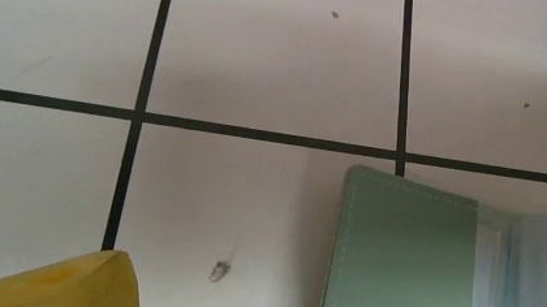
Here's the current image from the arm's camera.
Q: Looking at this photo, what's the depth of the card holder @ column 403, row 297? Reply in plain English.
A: The camera sees the card holder at a depth of 7.4 inches.
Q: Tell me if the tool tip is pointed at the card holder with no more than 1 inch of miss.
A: No
